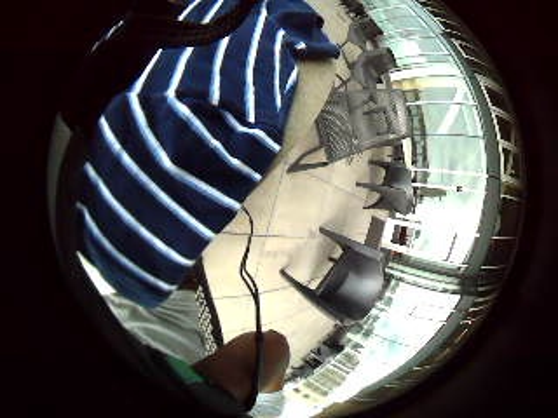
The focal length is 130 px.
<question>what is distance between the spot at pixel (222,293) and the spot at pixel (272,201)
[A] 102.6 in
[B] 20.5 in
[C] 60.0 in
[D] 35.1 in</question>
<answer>[D] 35.1 in</answer>
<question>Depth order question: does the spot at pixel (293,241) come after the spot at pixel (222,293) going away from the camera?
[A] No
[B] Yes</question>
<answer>[B] Yes</answer>
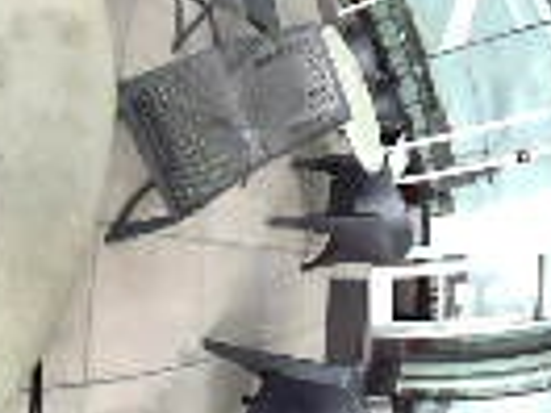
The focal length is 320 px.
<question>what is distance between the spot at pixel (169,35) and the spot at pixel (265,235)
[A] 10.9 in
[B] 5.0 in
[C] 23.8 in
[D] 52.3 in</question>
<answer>[D] 52.3 in</answer>
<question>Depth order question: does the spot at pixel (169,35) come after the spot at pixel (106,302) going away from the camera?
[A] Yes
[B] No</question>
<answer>[A] Yes</answer>
